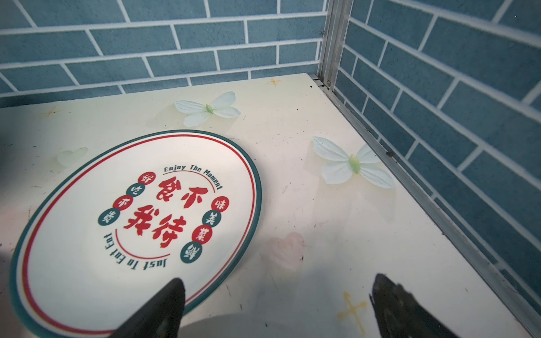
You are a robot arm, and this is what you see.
Q: Tell me how far the end effector's fingertips are from the top plate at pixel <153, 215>. Use cm. Leave out the unit.
A: 16
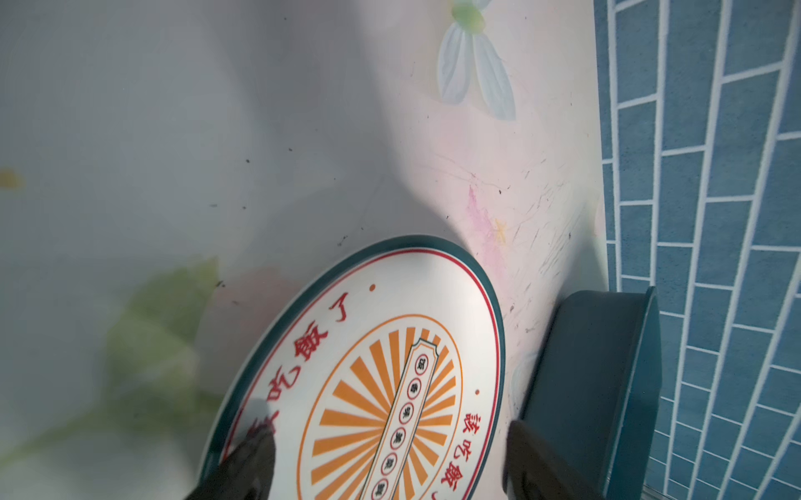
Q: Tell me how far the end effector's fingertips are from the top plate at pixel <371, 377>. Use cm. Leave out the unit.
A: 4
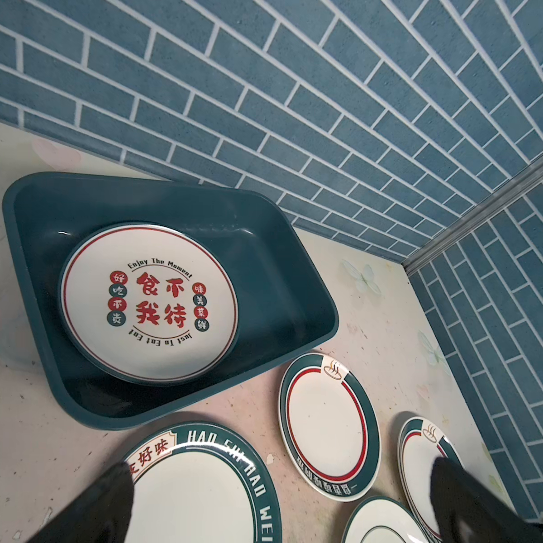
Q: Tell me how far the end effector's fingertips are from the teal-rimmed plate at pixel <330, 426>. Use cm. Leave out the unit.
A: 37
